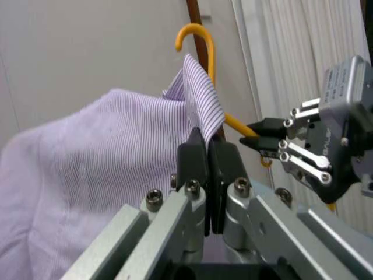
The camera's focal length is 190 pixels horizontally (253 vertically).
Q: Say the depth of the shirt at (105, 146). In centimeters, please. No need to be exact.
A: 18
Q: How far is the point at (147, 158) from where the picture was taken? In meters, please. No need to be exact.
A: 0.17
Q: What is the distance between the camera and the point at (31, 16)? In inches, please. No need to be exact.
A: 21
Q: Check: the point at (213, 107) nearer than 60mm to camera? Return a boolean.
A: false
